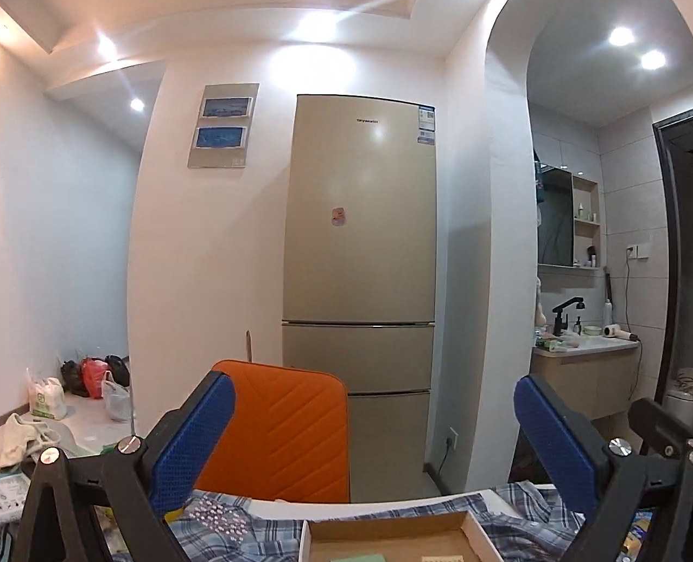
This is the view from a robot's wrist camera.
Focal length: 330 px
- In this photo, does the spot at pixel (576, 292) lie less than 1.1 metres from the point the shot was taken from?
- no
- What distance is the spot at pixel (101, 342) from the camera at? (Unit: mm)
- approximately 2598 millimetres
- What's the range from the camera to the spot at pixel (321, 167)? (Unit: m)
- approximately 1.073 metres
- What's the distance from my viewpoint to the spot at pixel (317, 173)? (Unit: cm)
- approximately 107.2 centimetres
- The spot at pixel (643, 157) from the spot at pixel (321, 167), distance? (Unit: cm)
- approximately 197.4 centimetres
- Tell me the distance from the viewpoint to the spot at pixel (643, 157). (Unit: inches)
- approximately 53.0 inches
